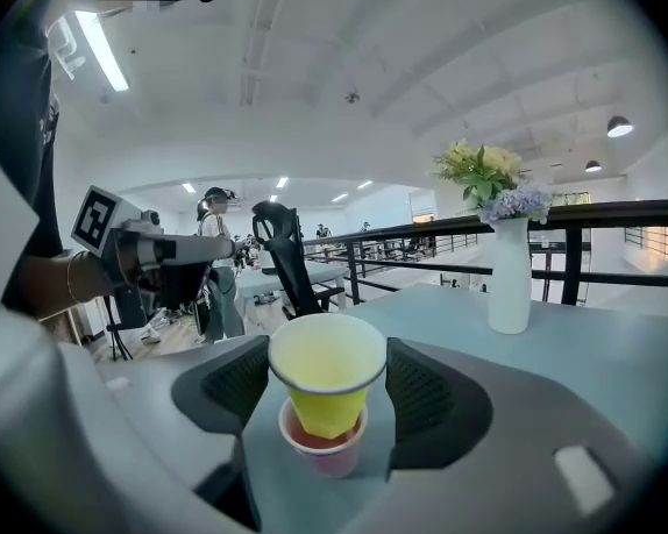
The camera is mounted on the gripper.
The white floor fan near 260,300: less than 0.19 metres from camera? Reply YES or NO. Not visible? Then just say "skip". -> skip
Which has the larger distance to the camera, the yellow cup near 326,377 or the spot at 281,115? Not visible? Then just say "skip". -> The spot at 281,115 is further.
